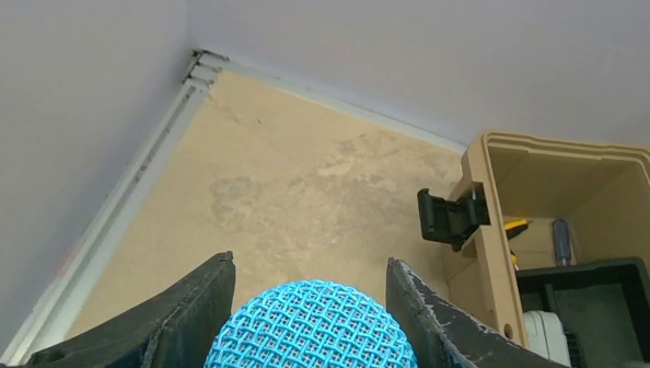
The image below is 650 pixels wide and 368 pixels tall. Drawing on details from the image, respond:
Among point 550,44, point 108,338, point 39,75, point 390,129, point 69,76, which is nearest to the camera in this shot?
point 108,338

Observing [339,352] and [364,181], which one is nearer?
[339,352]

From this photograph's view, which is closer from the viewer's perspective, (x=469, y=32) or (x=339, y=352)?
(x=339, y=352)

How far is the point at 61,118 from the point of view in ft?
1.629

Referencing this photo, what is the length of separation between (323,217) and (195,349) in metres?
0.530

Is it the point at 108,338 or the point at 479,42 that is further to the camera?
the point at 479,42

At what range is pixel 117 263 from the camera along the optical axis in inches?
21.91

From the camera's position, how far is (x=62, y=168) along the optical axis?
0.527 m

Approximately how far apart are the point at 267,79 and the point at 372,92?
0.164 m

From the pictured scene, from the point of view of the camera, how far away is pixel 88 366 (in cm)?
6.5

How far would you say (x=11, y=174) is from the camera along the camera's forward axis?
17.80 inches

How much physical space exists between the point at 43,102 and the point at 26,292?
8.75 inches

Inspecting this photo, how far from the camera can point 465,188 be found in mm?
503

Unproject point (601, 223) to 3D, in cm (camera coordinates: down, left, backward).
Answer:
(5.2, -36.2, -60.2)

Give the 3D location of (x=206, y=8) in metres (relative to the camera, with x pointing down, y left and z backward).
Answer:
(-0.253, 0.171, -0.683)

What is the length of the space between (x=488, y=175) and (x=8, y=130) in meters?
0.463

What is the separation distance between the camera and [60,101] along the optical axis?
19.14 inches

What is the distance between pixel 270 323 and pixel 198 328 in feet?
0.052

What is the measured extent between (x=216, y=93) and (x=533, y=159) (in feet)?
1.472

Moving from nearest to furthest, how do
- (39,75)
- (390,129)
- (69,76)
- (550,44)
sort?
(39,75), (69,76), (550,44), (390,129)

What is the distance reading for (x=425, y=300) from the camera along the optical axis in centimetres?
10.3

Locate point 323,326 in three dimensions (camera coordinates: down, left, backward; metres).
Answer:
(0.031, 0.000, -0.100)

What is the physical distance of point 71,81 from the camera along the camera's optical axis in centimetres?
49.2
